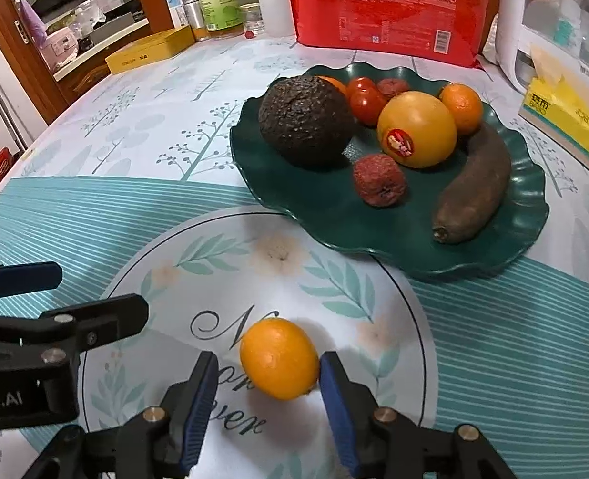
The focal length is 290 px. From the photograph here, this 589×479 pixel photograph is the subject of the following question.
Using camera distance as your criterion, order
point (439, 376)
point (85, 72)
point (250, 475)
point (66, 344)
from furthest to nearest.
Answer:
point (85, 72), point (439, 376), point (250, 475), point (66, 344)

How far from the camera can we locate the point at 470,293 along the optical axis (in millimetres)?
142

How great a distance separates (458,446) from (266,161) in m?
0.185

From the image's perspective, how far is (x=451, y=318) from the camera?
5.31 inches

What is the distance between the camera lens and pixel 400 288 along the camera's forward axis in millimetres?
147

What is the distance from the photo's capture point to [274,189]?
6.74 inches

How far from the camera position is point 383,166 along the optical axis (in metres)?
0.157

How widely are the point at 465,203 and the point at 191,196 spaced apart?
0.586 feet

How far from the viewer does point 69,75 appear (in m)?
0.892

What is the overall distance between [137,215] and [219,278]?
9.5cm

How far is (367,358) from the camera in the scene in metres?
0.127

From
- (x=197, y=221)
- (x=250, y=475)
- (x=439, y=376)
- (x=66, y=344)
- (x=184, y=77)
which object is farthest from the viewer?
(x=184, y=77)

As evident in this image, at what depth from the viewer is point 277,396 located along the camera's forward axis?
10.9 cm

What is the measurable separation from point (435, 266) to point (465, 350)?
0.156ft

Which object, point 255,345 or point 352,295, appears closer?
point 255,345

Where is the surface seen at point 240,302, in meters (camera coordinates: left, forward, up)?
(0.028, 0.150, -0.033)

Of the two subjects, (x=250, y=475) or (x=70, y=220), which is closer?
(x=250, y=475)

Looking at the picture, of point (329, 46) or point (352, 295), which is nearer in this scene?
point (352, 295)

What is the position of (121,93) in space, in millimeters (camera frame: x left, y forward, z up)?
(279, 383, 260)

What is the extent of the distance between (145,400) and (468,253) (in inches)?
7.47

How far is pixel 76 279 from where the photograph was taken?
0.169 meters

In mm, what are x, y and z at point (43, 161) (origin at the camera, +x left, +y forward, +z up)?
(361, 301, 134)

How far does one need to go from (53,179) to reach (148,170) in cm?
16.7
